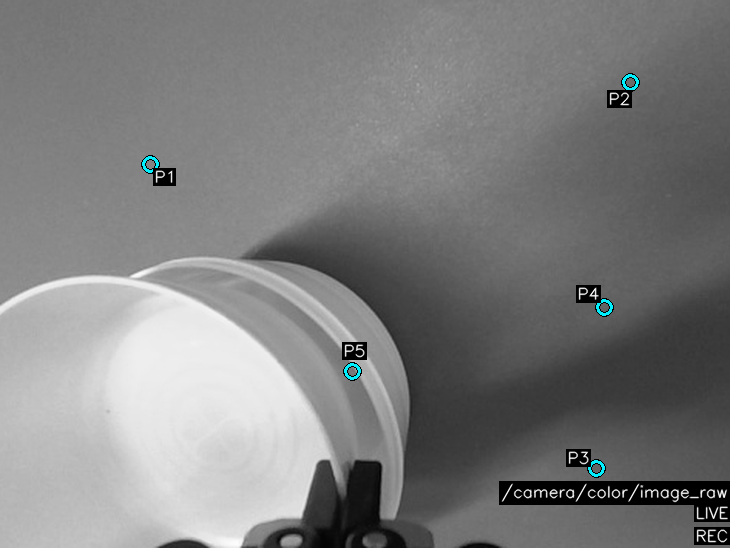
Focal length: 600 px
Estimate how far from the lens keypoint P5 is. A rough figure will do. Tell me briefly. It's 18 centimetres away.
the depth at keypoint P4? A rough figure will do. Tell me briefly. Maybe 19 centimetres.
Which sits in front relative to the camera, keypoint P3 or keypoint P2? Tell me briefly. Keypoint P2, by the look of it.
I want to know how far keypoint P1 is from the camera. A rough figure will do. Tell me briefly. Around 25 centimetres.
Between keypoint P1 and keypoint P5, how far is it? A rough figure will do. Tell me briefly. Best guess: 13 centimetres.
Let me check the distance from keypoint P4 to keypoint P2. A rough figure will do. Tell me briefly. I get 7 centimetres.
